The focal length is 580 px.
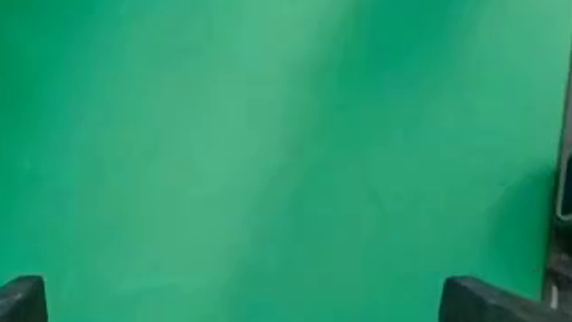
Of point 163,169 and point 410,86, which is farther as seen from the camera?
point 410,86

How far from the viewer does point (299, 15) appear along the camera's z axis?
12.35 inches

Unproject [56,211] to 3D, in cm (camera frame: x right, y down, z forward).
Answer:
(-9.5, 2.1, 22.8)

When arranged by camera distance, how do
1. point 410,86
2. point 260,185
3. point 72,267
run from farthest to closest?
1. point 410,86
2. point 260,185
3. point 72,267

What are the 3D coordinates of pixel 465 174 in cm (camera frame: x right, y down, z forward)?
(8.7, 0.7, 30.3)

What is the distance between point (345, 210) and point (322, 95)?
0.060 meters

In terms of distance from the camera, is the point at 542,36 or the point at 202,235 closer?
the point at 202,235

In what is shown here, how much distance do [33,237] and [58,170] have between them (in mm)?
31

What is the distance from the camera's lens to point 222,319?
23.2cm

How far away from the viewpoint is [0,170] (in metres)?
0.228

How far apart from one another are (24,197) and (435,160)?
196 mm

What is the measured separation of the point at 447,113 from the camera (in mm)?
316

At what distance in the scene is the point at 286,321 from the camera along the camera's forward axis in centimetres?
24.1

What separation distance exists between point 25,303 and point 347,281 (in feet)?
0.607

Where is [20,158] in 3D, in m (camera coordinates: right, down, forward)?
(-0.113, -0.001, 0.233)

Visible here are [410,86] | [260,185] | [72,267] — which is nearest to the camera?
[72,267]

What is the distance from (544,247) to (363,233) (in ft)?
0.305

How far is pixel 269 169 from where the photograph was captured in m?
0.269

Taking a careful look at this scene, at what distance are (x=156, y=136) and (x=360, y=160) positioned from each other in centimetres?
9.8

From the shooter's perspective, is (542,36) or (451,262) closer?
(451,262)

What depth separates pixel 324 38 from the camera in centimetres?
31.2

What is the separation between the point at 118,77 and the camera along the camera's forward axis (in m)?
0.264

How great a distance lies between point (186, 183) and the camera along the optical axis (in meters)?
0.253
